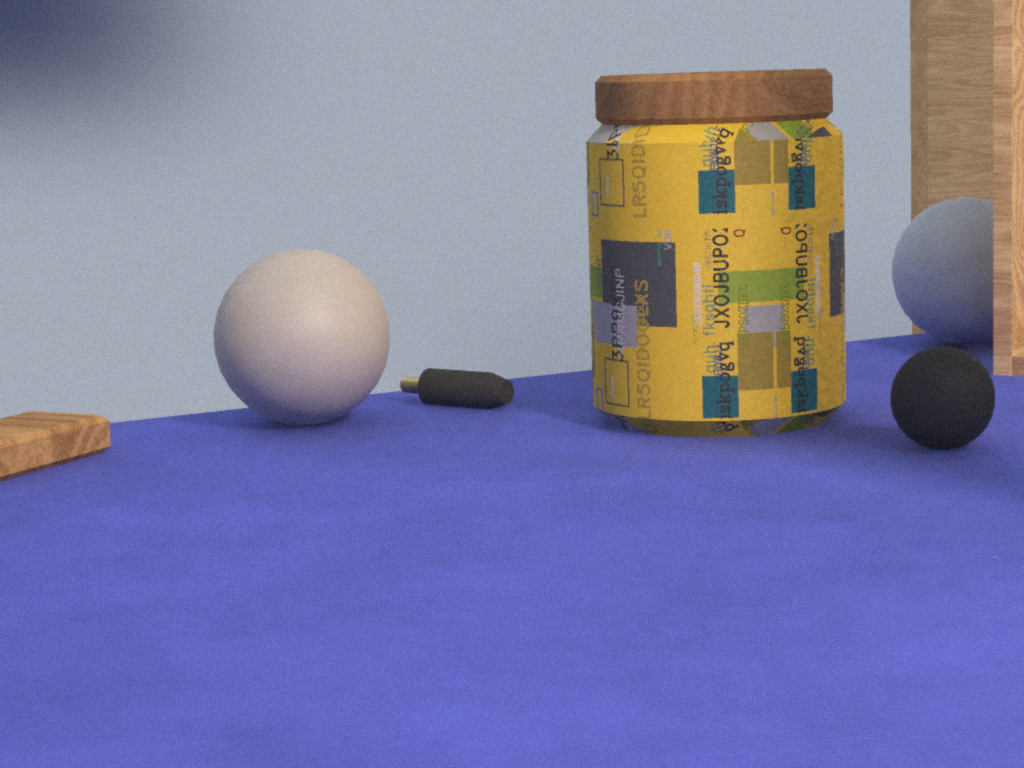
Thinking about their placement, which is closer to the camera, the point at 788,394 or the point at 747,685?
the point at 747,685

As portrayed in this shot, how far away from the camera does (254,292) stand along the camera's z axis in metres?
0.68

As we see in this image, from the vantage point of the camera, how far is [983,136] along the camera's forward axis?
99.97 inches

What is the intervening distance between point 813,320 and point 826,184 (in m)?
0.04

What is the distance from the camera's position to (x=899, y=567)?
48.5 centimetres

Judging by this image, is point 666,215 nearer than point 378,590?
No

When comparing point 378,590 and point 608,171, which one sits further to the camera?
point 608,171

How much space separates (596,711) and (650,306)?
282 mm

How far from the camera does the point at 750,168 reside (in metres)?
0.64

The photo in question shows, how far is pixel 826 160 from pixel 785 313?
0.05m

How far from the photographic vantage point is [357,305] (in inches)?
26.97

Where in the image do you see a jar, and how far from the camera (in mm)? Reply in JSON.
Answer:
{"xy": [717, 252], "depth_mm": 644}

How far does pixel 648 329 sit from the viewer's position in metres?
0.66

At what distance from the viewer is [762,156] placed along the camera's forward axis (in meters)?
0.64

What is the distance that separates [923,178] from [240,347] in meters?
1.93

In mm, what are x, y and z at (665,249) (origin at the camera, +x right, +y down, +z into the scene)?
(46, -40, 648)

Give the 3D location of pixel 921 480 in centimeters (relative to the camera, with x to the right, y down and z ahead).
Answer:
(10.9, 2.6, 58.3)

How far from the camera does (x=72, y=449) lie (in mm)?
649
